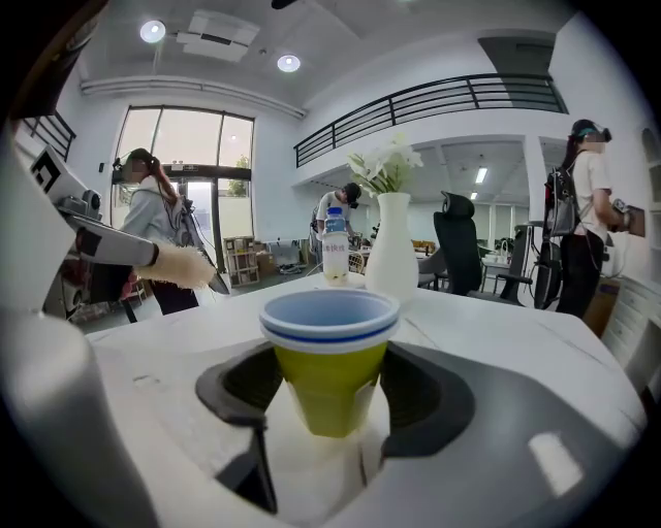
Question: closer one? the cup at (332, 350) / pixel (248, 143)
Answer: Between the cup at (332, 350) and pixel (248, 143), the lens is nearest to the cup at (332, 350).

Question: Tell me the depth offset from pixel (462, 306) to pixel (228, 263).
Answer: Subtracting the depth of pixel (462, 306) from that of pixel (228, 263) gives 2.25 meters.

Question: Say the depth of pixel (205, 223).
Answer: From the viewpoint of this photo, pixel (205, 223) is 3.10 meters away.

